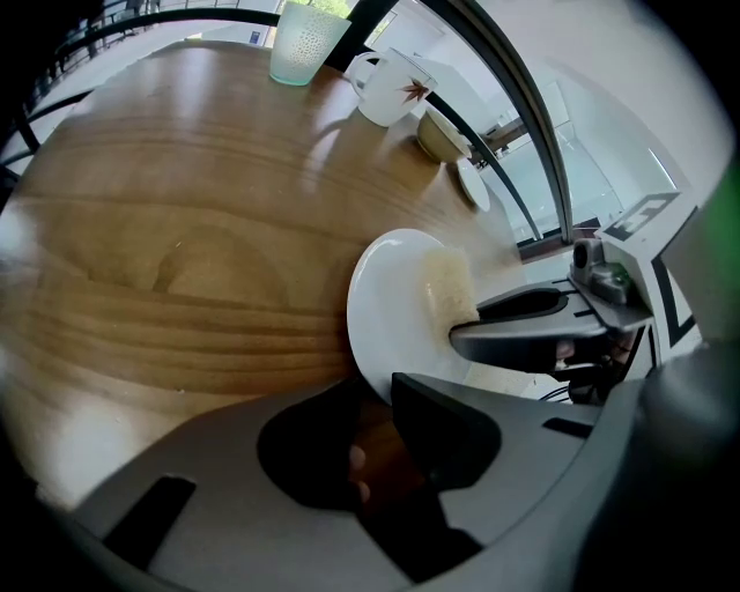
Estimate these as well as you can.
Work out how far the point at (256, 397) is from the camera's viewpoint. Tell me briefly. Answer: It's about 7.3 cm away.
What's the range from the camera to the point at (332, 212)? Tell me briefly. Answer: Close to 12.0 cm.
distance from camera to the point at (528, 229)? Tell me briefly. Answer: Roughly 239.5 cm.
What's the camera's distance to the point at (342, 258)? Tell me briefly. Answer: The point at (342, 258) sits about 11.8 cm away.
Who's closer to the camera, the point at (387, 183) or the point at (352, 346)? Tell me briefly. Answer: Going with the point at (352, 346).
What's the depth of the point at (486, 376) in this frame? Tell me briefly. Answer: Somewhere near 20.0 cm.
Give me the direct distance from the point at (486, 376) to the point at (352, 346). Tell me briefly. Answer: Estimated: 21.1 cm.
